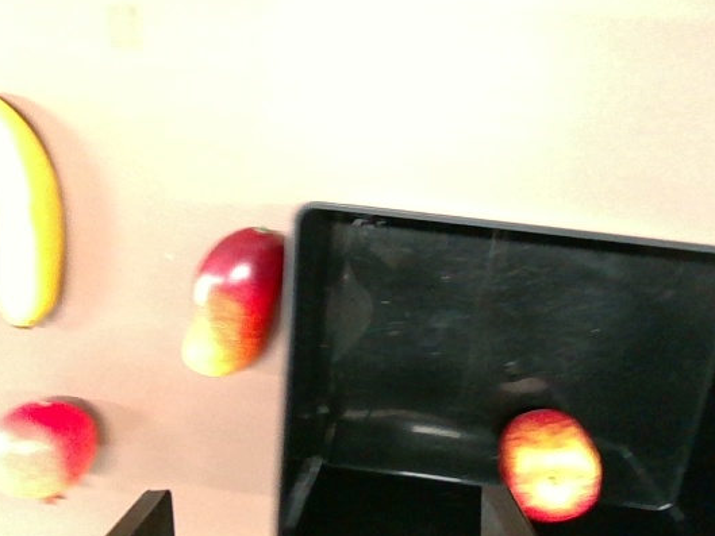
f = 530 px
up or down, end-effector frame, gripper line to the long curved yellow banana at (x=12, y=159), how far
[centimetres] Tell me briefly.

Just 14.5cm up.

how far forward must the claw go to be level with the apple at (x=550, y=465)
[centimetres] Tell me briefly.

Around 19.1cm to go.

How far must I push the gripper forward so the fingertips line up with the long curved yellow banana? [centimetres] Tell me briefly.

The long curved yellow banana is 22.1cm ahead.

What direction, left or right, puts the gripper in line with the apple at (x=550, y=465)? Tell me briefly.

Hmm, right.

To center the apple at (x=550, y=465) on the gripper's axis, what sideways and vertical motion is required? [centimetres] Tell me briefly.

Go 13.9cm right and 6.8cm down.

